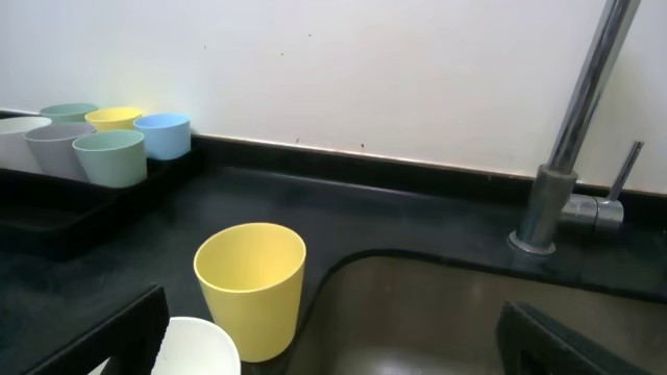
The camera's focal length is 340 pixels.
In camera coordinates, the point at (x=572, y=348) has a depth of 7 cm.
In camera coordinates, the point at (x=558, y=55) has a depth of 39 cm.
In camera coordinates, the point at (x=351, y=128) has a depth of 49 cm.
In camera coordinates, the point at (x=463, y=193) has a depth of 47 cm.
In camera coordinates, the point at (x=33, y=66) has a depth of 58 cm.
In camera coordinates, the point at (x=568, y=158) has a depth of 34 cm.
